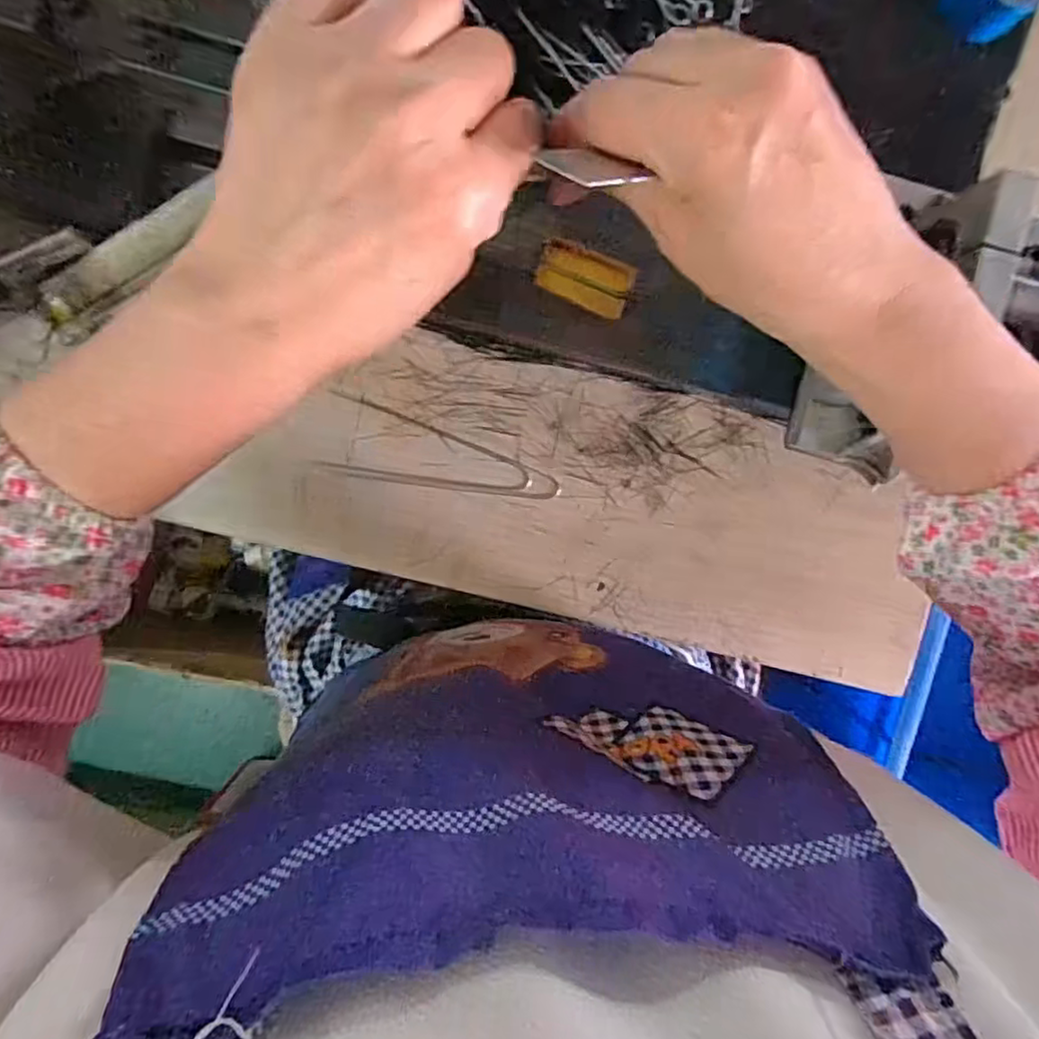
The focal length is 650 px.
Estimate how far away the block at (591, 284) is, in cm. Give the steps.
Edges: (539, 258), (629, 297)
True size ≈ 5.4 cm
Size in pixels = √((629 - 539)² + (297 - 258)²) = 98 px
Depth = focal length · true size / size in pixels = 650 · 5.4 / 98 = 35.8 cm
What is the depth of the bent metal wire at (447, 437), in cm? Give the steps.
Edges: (331, 390), (560, 492)
True size ≈ 16.1 cm
Size in pixels = √((560 - 331)² + (492 - 390)²) = 251 px
Depth = focal length · true size / size in pixels = 650 · 16.1 / 251 = 41.7 cm
